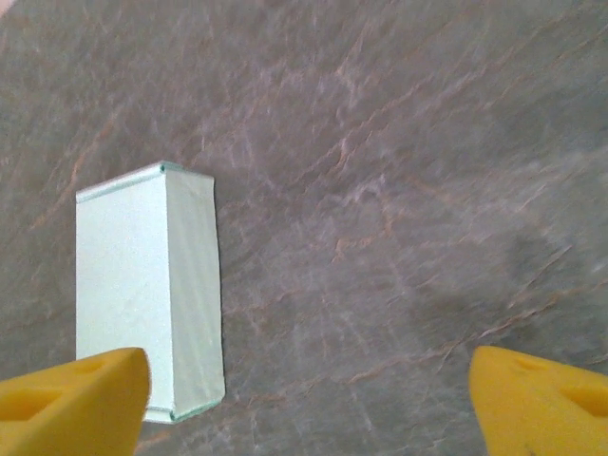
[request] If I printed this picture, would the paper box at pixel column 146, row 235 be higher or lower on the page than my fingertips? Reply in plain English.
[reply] The paper box at pixel column 146, row 235 is higher in the picture.
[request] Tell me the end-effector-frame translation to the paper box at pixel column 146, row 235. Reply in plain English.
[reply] In the end effector's own frame, reaching the paper box at pixel column 146, row 235 takes a move of 10.2 centimeters to the left, 3.6 centimeters down and 13.9 centimeters forward.
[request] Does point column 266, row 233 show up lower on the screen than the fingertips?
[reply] No.
